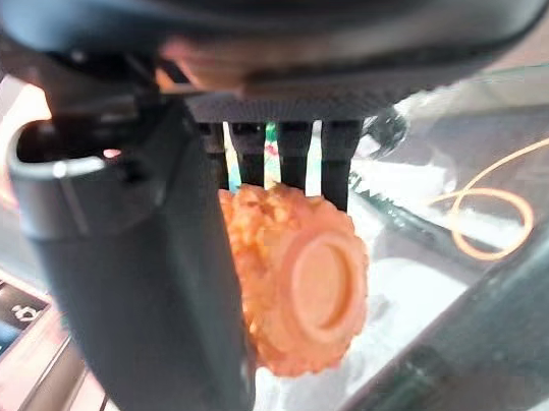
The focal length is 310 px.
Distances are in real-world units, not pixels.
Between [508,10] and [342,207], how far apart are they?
0.093m

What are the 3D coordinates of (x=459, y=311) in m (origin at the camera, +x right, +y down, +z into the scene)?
(0.130, 0.075, 0.222)

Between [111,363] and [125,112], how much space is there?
4.8 cm

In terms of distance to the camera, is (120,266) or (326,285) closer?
(120,266)

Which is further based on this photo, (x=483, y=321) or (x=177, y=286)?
(x=483, y=321)

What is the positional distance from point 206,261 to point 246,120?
1.78 inches

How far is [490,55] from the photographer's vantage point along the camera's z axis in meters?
0.051

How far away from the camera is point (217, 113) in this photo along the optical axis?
0.082 m

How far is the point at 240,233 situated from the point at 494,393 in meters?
0.183

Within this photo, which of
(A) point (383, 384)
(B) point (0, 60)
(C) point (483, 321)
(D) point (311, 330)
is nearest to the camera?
(B) point (0, 60)

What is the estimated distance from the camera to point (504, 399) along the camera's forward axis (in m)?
0.174

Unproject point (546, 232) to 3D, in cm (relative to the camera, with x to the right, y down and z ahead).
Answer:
(17.6, 1.8, 20.6)

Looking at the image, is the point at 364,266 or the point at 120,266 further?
the point at 364,266

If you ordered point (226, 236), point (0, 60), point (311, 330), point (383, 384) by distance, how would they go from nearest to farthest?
point (0, 60), point (226, 236), point (311, 330), point (383, 384)

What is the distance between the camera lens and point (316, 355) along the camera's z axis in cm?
10.0

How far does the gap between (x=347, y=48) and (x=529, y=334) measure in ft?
0.690

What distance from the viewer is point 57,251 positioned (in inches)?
1.84

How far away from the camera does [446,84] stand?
5.8 cm

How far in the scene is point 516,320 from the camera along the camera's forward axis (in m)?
0.189

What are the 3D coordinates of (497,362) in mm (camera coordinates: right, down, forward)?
(130, 92, 183)

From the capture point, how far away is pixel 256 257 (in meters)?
0.095

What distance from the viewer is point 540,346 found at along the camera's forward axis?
17.1 centimetres
